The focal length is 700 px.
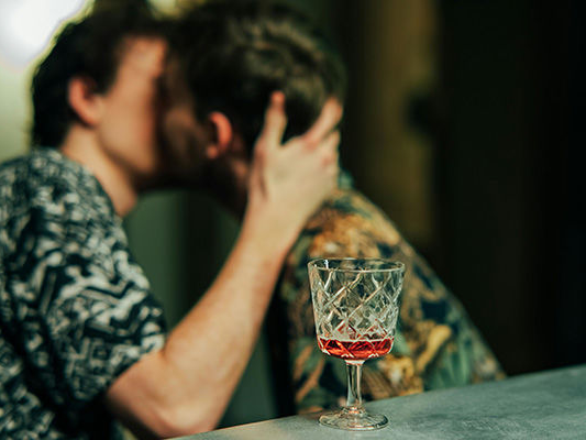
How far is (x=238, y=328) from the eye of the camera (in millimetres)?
1036

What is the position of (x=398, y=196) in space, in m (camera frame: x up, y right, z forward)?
(0.10, 0.44, 2.94)

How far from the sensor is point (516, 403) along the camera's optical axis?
0.70m

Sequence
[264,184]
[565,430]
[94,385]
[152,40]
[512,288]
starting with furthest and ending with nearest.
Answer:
1. [512,288]
2. [152,40]
3. [264,184]
4. [94,385]
5. [565,430]

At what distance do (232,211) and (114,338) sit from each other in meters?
0.59

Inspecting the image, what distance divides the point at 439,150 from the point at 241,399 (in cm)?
135

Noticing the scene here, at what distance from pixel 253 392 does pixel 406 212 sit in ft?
3.33

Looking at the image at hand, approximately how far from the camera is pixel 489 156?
2.75m

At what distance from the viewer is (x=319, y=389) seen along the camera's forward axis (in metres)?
1.03

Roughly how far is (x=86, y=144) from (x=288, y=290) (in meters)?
0.58

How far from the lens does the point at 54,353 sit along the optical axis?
97 centimetres

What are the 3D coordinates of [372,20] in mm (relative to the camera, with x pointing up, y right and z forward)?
(853, 338, 2999)

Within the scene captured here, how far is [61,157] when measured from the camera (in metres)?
1.16

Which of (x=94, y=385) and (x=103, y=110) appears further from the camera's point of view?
(x=103, y=110)

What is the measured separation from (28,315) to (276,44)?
2.23 ft

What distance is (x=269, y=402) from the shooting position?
307 centimetres

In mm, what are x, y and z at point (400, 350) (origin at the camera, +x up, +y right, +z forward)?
(-195, 161, 1049)

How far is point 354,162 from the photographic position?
3.07 m

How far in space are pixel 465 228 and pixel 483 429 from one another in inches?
90.9

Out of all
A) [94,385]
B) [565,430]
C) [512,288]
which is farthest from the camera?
[512,288]

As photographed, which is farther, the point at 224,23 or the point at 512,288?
the point at 512,288

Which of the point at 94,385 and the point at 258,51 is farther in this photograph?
the point at 258,51

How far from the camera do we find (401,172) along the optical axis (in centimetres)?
294
